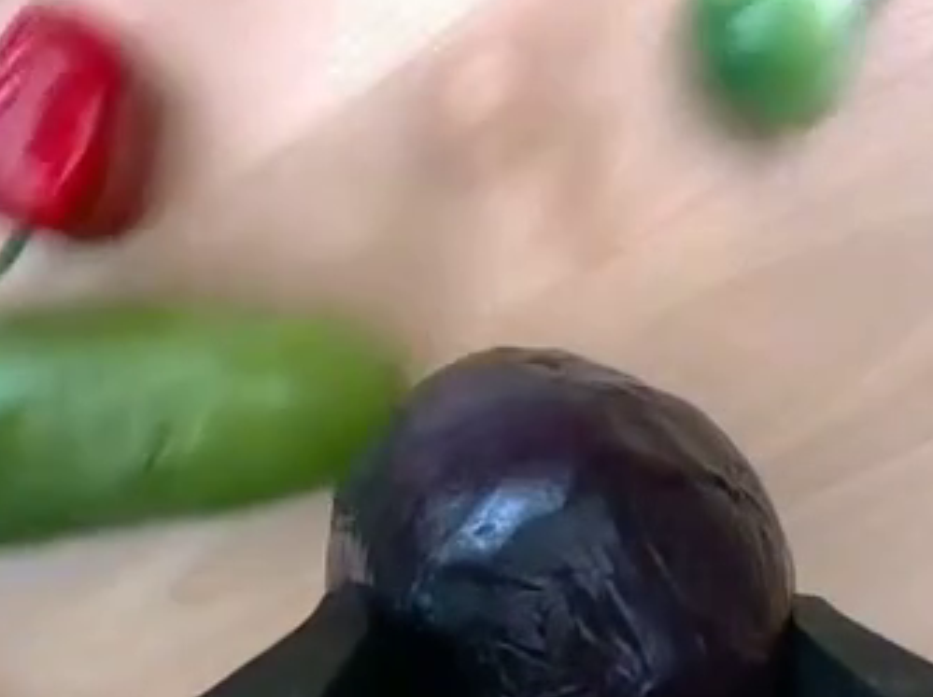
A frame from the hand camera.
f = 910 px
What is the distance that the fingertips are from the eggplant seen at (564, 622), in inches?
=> 1.0
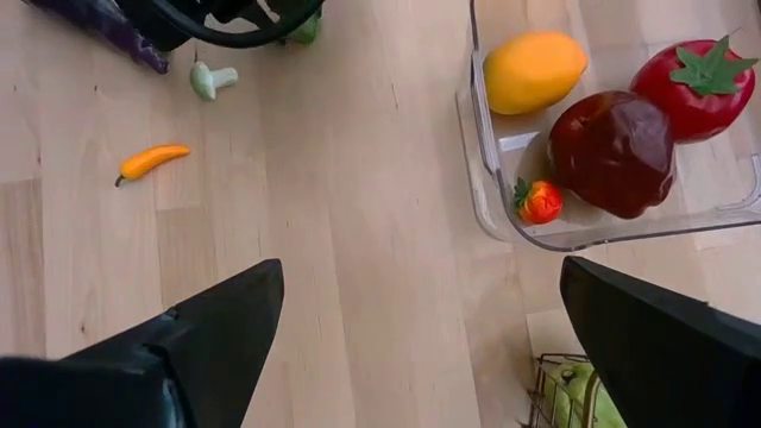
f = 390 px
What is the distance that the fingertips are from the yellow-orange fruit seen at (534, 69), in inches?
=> 8.6
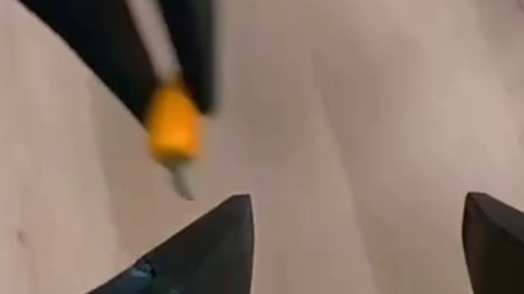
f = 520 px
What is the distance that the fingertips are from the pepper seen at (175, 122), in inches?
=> 2.6
